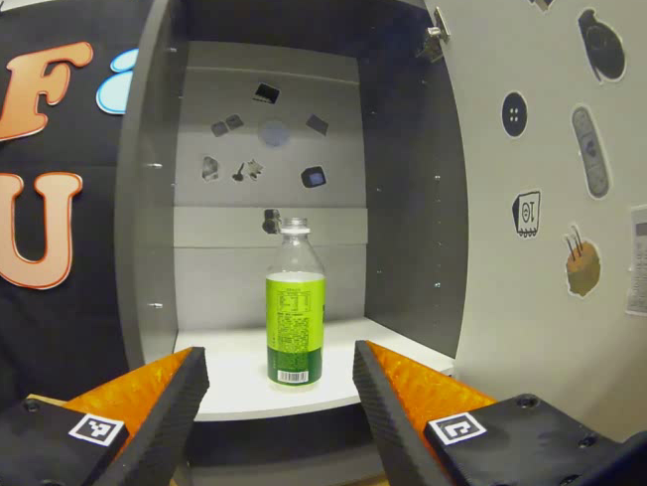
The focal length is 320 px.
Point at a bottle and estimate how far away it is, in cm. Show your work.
Location: (297, 273)
Edges: (266, 301), (324, 301)
Size in the image = 324 - 266 = 58 px
Actual size ~ 6.1 cm
Distance from the camera = focal length * actual size / size in the image = 320 * 6.1 / 58 = 33.7 cm
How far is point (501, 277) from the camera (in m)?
0.252
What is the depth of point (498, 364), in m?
0.225
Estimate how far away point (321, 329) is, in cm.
31.4
